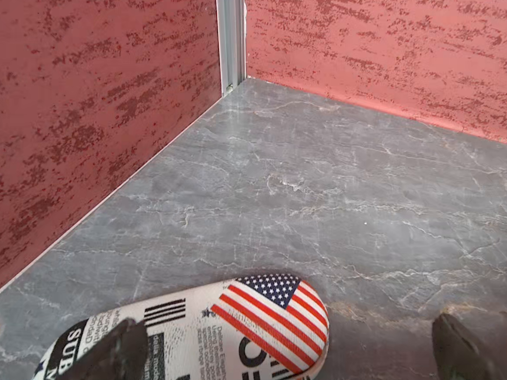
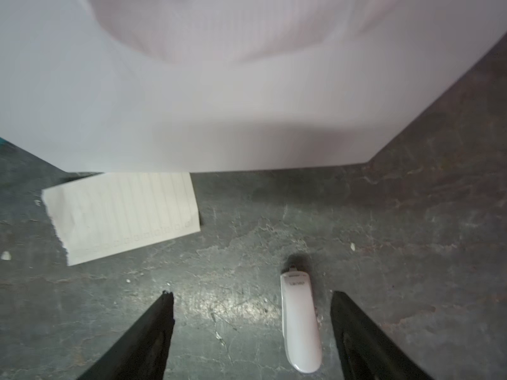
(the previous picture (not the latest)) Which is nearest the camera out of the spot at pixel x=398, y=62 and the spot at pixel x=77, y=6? The spot at pixel x=77, y=6.
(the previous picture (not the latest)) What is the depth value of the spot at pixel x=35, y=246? I'd say 310 mm.
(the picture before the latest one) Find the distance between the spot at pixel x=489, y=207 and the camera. I'd estimate 286 mm.
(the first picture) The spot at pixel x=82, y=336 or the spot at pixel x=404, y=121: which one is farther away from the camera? It's the spot at pixel x=404, y=121.
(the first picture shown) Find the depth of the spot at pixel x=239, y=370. Its depth is about 172 mm.
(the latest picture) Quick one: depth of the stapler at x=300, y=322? Depth: 158 mm.
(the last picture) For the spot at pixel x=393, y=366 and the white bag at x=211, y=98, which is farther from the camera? The white bag at x=211, y=98 is further away.
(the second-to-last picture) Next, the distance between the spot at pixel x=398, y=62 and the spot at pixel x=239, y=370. roughly 407 mm
